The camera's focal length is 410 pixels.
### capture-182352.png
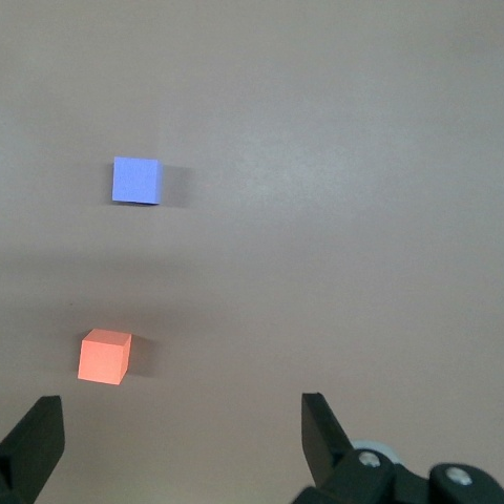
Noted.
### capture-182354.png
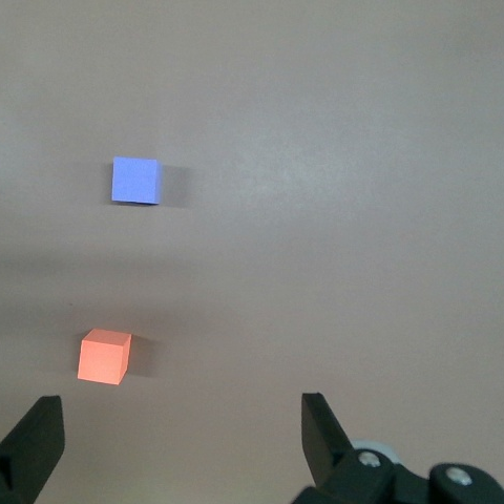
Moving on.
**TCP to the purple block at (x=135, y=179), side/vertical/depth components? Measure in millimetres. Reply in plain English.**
To get to the purple block at (x=135, y=179): 88 mm to the left, 116 mm up and 415 mm forward.

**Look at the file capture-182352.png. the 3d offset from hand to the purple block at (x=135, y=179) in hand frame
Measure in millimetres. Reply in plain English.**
To get to the purple block at (x=135, y=179): 88 mm to the left, 116 mm up and 415 mm forward.

